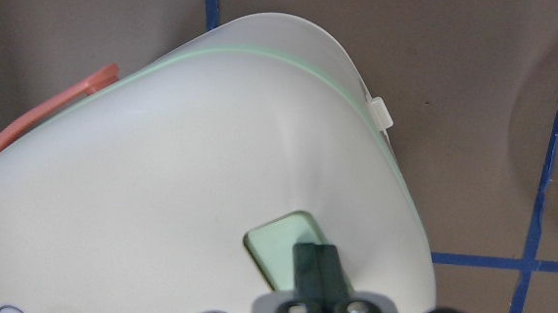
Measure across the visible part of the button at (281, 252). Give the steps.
Actual span ≈ 2.5 cm
Edge pixels: (258, 267), (319, 229)
Apparent span = √((319 - 258)² + (267 - 229)²) = 72 px
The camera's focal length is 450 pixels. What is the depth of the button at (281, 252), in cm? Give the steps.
Distance = focal length · actual span / apparent span = 450 · 2.5 / 72 = 15.6 cm
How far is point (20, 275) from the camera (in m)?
0.17
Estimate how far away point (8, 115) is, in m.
0.36
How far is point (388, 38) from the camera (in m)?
0.31
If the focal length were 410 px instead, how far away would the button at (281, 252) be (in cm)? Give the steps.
Distance = focal length · actual span / apparent span = 410 · 2.5 / 72 = 14.2 cm
